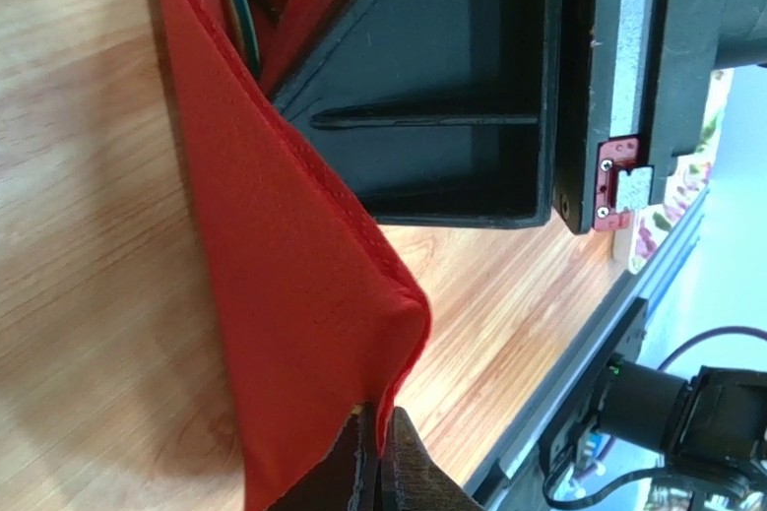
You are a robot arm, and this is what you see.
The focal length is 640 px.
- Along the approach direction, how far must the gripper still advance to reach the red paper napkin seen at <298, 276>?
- 1.5 centimeters.
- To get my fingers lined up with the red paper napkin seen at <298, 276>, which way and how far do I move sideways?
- Left by 1.7 centimeters.
